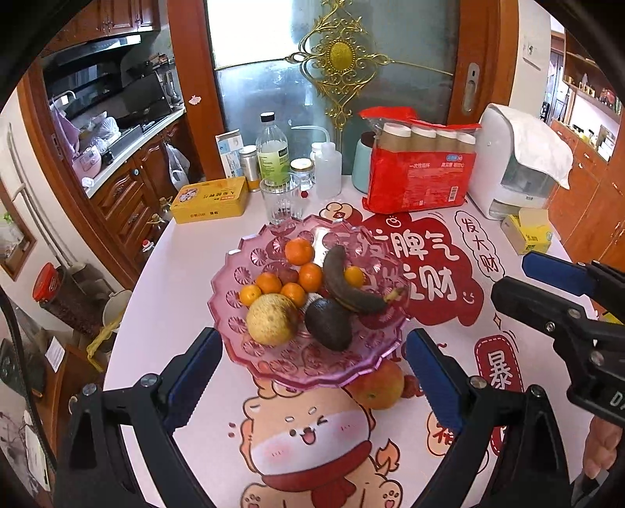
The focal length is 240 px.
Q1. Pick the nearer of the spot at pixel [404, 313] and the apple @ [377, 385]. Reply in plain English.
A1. Closer: the apple @ [377, 385]

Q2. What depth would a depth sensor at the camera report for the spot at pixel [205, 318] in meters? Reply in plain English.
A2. The depth is 0.369 meters.

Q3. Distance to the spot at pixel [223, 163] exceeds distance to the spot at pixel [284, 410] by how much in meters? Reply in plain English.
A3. The spot at pixel [223, 163] sits 0.282 meters further back.

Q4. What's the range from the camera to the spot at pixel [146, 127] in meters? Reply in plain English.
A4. Estimated at 1.256 meters.

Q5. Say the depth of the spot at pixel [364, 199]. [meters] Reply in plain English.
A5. Its depth is about 0.539 meters.

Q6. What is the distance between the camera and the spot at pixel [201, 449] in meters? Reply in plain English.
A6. The camera is 0.233 meters from the spot at pixel [201, 449].

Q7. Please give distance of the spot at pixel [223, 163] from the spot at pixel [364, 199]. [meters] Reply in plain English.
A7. ~0.371 meters

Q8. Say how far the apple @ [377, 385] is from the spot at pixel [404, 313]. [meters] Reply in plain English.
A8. Around 0.097 meters, point to point.

